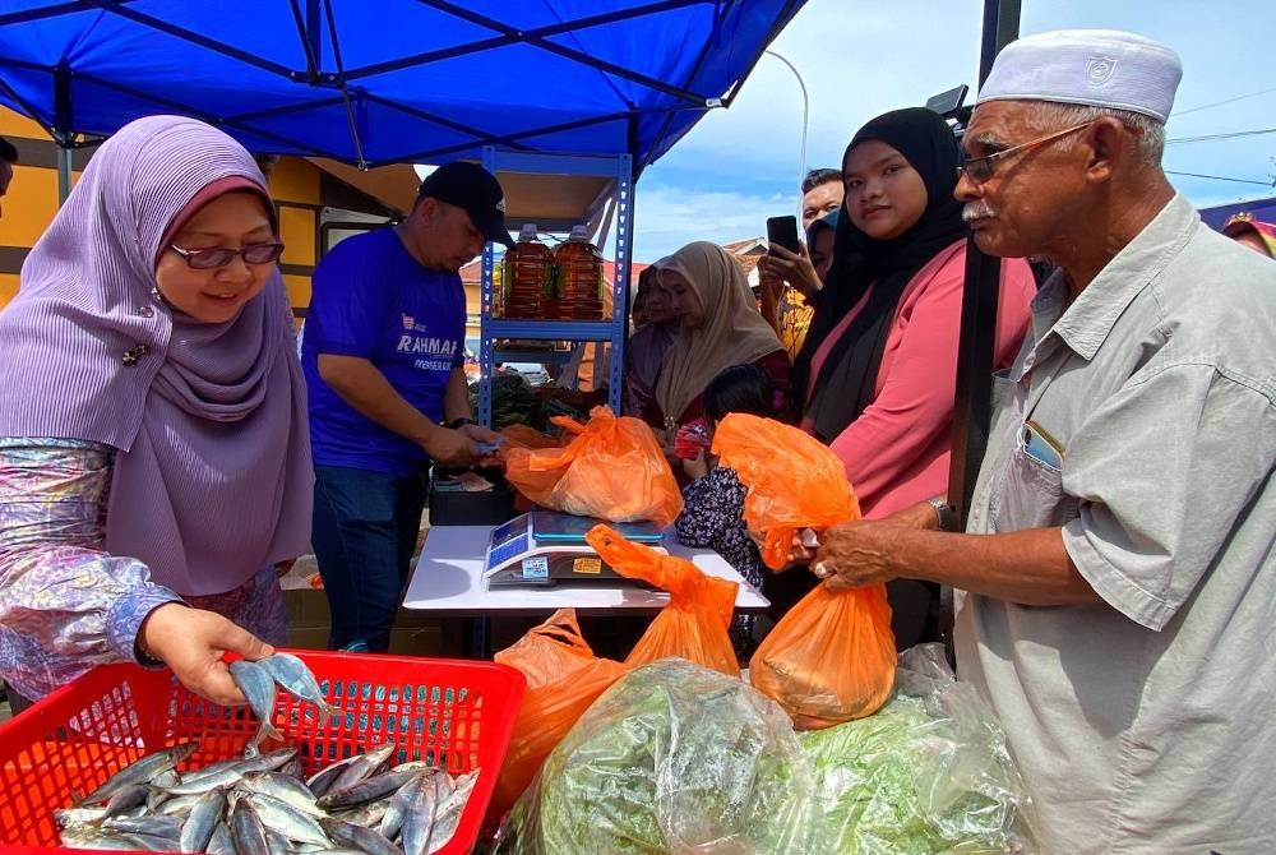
Prompt: How long is the cooking oil bottle seen at (579, 277), measured along its longest visible side? [meters]
Response: 0.25

Prompt: Quick one: the orange plastic bag seen at (823, 623) or the patterned white cap seen at (1089, 70), which is bigger?
Response: orange plastic bag

Prompt: What's the real length of the eyeglasses seen at (989, 161), longest dimension? [meters]
Response: 0.16

